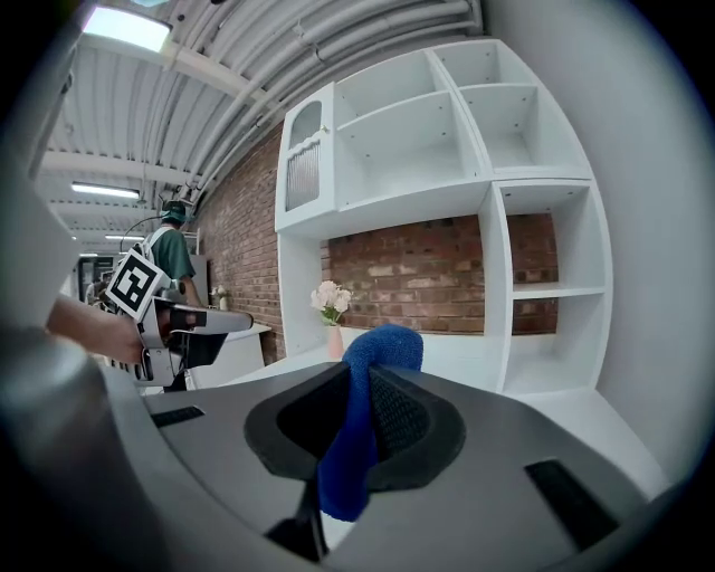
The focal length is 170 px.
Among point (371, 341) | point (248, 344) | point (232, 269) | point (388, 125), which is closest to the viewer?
point (371, 341)

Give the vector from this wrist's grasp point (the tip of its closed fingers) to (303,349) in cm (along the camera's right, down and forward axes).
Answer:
(-23.3, 24.1, 58.2)

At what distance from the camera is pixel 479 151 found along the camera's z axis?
28.7 centimetres

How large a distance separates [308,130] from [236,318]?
28.70 inches

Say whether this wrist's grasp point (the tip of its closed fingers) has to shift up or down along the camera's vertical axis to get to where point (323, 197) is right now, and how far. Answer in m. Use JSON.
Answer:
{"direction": "up", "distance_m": 0.313}

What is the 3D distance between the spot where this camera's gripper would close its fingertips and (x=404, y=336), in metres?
0.042

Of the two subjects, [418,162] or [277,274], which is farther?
[277,274]

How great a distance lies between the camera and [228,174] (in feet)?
5.461

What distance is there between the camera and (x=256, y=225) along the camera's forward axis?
125.4 centimetres

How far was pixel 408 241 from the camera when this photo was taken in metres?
0.688

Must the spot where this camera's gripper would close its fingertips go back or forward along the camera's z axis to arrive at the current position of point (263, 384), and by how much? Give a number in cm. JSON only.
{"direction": "back", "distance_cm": 3.9}

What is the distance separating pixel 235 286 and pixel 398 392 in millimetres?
1896

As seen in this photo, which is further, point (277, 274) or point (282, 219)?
point (277, 274)

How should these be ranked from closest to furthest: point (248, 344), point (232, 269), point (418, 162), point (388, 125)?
point (388, 125)
point (418, 162)
point (248, 344)
point (232, 269)

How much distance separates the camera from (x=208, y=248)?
77.78 inches

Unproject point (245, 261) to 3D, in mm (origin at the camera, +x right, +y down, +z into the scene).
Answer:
(-1020, -177, 1355)

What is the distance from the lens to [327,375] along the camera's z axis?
0.084m

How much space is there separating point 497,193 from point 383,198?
271 millimetres

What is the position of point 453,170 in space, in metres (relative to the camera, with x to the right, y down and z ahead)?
(0.350, -0.413, 0.515)

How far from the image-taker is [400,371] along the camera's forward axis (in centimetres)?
9.0

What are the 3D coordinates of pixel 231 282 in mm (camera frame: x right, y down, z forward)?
(-1322, 5, 1528)

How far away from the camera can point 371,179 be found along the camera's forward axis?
66.8cm

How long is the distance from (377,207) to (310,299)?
0.496m

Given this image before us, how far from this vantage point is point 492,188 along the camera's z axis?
29.4 cm

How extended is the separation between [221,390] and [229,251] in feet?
6.616

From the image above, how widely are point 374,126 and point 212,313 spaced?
68.5 cm

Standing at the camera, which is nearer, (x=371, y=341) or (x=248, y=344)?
(x=371, y=341)
